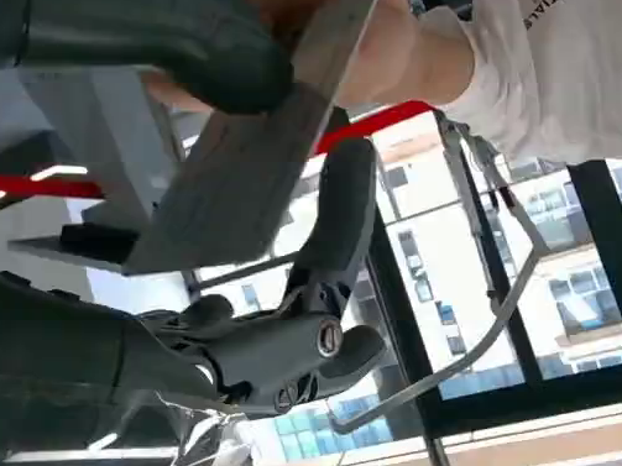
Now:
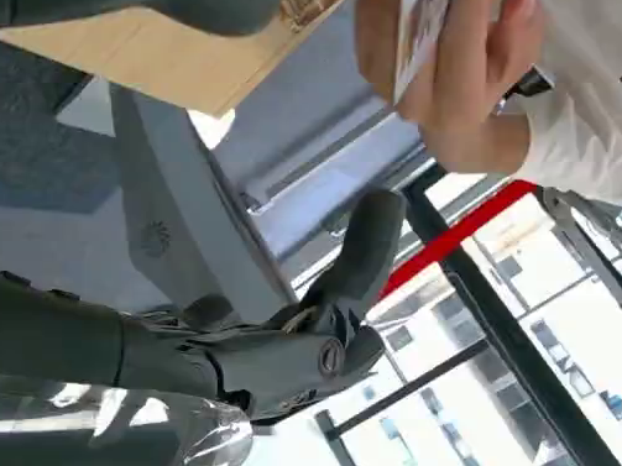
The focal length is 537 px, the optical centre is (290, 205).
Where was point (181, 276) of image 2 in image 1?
[71, 109]
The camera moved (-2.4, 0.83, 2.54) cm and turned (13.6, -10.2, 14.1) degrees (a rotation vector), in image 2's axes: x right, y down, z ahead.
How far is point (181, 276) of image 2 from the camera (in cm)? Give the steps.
Same point in image 1: (71, 109)
Lens distortion: small
With the camera's turn undone = (71, 109) rotated by (-13.6, 10.2, -14.1) degrees = (176, 280)
Parallax in x = 176 - 181 = -5 px, too small to triangulate
Estimated depth ≈ 126.4 cm
